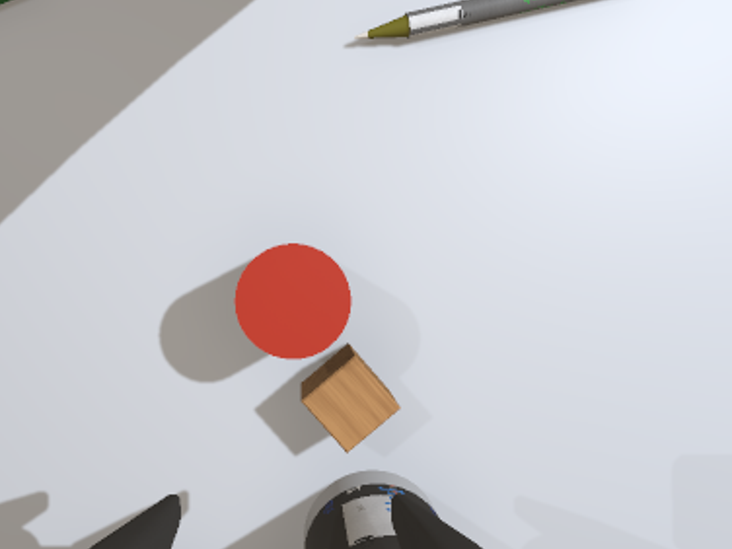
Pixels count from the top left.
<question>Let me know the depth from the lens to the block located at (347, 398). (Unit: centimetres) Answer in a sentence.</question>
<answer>Measured from the camera, the block located at (347, 398) is 23.0 centimetres away.</answer>
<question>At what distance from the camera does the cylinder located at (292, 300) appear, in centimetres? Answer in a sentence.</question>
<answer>The range from the camera to the cylinder located at (292, 300) is 20.1 centimetres.</answer>
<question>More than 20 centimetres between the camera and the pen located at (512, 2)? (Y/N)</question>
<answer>Y</answer>
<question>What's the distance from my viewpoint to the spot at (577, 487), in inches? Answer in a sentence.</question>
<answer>The camera is separated from the spot at (577, 487) by 11.0 inches.</answer>
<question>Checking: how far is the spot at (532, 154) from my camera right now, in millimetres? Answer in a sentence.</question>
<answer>From the viewpoint of this photo, the spot at (532, 154) is 267 millimetres away.</answer>
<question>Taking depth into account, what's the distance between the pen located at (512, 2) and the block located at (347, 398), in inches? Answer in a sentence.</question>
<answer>distance from the pen located at (512, 2) to the block located at (347, 398) is roughly 7.5 inches</answer>
